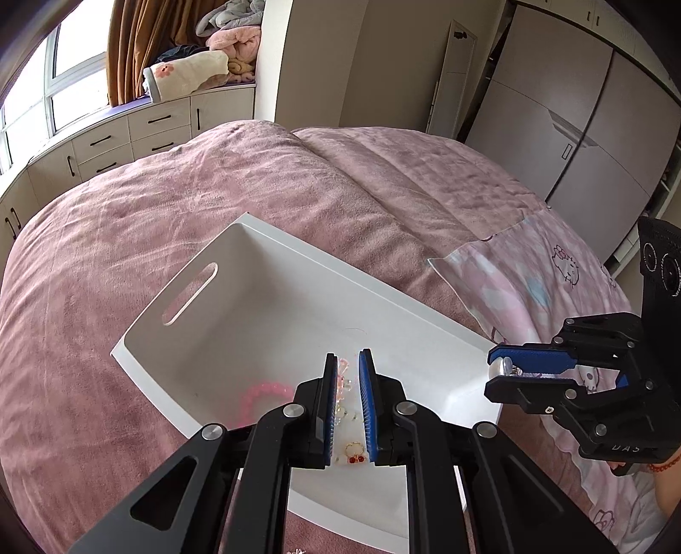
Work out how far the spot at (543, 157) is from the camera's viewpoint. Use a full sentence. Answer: Along the camera's viewing axis, the spot at (543, 157) is 135.0 centimeters out.
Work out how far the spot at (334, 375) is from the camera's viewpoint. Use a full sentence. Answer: Along the camera's viewing axis, the spot at (334, 375) is 10.4 centimeters out.
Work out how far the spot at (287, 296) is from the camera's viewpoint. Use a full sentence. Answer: Along the camera's viewing axis, the spot at (287, 296) is 28.4 centimeters out.
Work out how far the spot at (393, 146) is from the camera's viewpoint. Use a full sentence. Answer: Along the camera's viewing axis, the spot at (393, 146) is 71.2 centimeters out.
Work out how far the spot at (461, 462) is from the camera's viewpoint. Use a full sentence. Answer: Along the camera's viewing axis, the spot at (461, 462) is 6.1 centimeters out.
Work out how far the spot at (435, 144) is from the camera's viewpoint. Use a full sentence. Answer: Along the camera's viewing axis, the spot at (435, 144) is 84.2 centimeters out.
